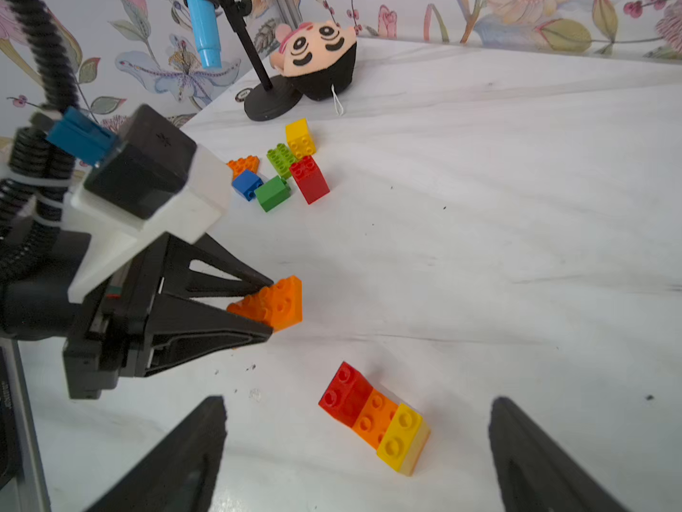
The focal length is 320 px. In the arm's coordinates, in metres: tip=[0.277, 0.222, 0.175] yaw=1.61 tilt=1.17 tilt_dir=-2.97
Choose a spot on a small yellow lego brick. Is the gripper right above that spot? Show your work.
Small yellow lego brick: at (406, 437)
Spot straight below the gripper: (424, 480)
Offset right in the picture ≈ -0.003 m
Offset up in the picture ≈ 0.016 m
Picture right, in the arm's axes = (cos(yaw), sin(yaw)) = (cos(1.61), sin(1.61)) = (-0.039, 0.999)
Picture up, in the arm's axes = (-sin(yaw), cos(yaw)) = (-0.999, -0.039)
Move = offset right · picture right + offset up · picture up = -0.003 · (-0.039, 0.999) + 0.016 · (-0.999, -0.039) = (-0.016, -0.004) m
Target = tip + move = (0.277, 0.222) + (-0.016, -0.004) = (0.261, 0.218) m
Distance to move = √((-0.016)² + (-0.004)²) = 0.016 m
Lined up (within 0.02 m)? 0.016 < 0.02, so yes
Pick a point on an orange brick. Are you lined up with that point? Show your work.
Orange brick: at (377, 413)
Spot straight below the gripper: (424, 480)
Offset right in the picture ≈ -0.021 m
Offset up in the picture ≈ 0.030 m
Picture right, in the arm's axes = (cos(yaw), sin(yaw)) = (cos(1.61), sin(1.61)) = (-0.039, 0.999)
Picture up, in the arm's axes = (-sin(yaw), cos(yaw)) = (-0.999, -0.039)
Move = offset right · picture right + offset up · picture up = -0.021 · (-0.039, 0.999) + 0.030 · (-0.999, -0.039) = (-0.029, -0.022) m
Target = tip + move = (0.277, 0.222) + (-0.029, -0.022) = (0.248, 0.200) m
Distance to move = √((-0.029)² + (-0.022)²) = 0.036 m
Lined up (within 0.02 m)? 0.036 ≥ 0.02, so no
